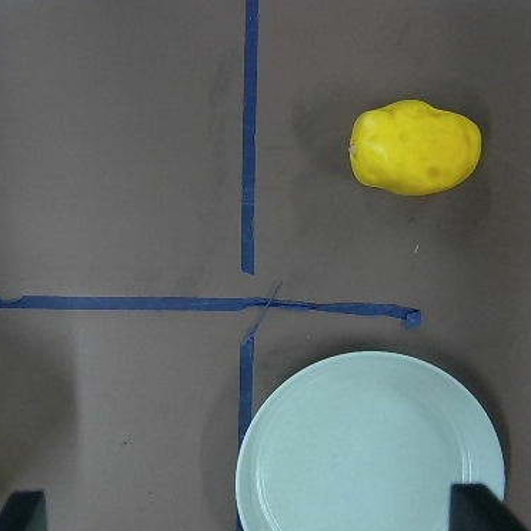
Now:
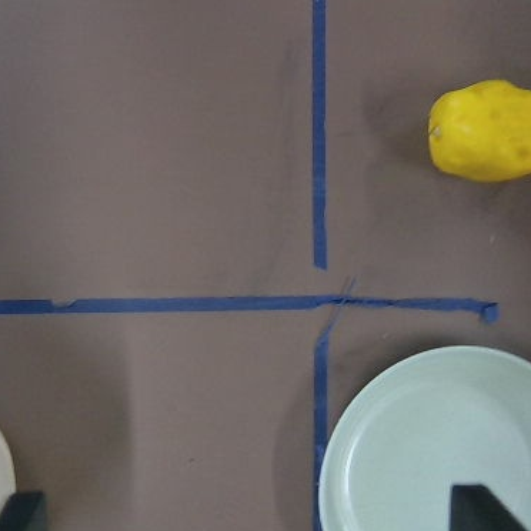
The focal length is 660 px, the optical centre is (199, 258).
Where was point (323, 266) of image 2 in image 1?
[250, 271]
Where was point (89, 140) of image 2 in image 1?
[34, 152]
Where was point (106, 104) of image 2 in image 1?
[50, 119]
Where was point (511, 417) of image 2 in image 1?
[426, 418]
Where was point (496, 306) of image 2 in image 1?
[418, 312]
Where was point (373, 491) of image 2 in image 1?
[290, 480]
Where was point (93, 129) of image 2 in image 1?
[38, 141]
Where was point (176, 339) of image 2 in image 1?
[112, 334]
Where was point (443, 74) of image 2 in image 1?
[373, 89]
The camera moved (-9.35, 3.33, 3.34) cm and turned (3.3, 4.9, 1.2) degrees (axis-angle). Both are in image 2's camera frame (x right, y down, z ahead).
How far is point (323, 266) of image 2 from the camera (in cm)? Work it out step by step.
Match in image 1: (250, 271)
Lens distortion: small
Corrected for the turn = (250, 271) rotated by (-3.3, -4.9, -1.2) degrees = (194, 309)
Disparity in x = 194 - 323 = -129 px
Pixels from centre = 194 - 199 = -5 px
Depth = (focal length * move right - pixels from centre * move ahead) / disparity = (660 * (-9.35) - (-5) * 3.34) / (-129) = (-6171 - (-16.7)) / (-129) = -6154.3 / (-129) = 47.7 cm
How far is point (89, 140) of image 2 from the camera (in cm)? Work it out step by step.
Match in image 1: (34, 152)
Lens distortion: small
Corrected for the turn = (34, 152) rotated by (-3.3, -4.9, -1.2) degrees = (-28, 193)
Disparity in x = -28 - 89 = -117 px
Pixels from centre = -28 - 199 = -227 px
Depth = (focal length * move right - pixels from centre * move ahead) / disparity = (660 * (-9.35) - (-227) * 3.34) / (-117) = (-6171 - (-758.18)) / (-117) = -5412.82 / (-117) = 46.3 cm
